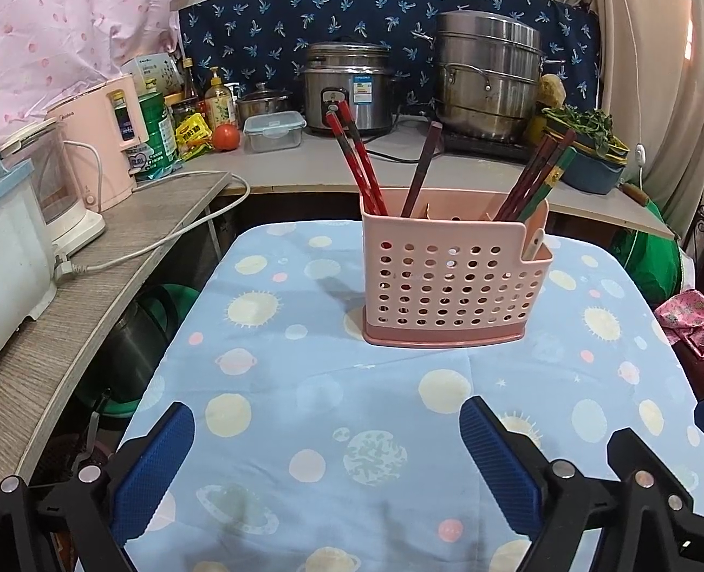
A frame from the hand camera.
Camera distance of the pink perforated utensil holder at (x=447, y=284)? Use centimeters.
28.4 centimeters
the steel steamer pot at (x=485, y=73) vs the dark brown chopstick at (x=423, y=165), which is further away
the steel steamer pot
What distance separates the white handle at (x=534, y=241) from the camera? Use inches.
11.9 inches
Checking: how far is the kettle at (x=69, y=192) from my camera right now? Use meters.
0.423 meters
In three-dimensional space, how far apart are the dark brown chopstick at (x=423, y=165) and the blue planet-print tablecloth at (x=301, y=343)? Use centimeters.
21.8 centimeters
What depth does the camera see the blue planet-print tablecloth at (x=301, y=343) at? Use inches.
13.4 inches
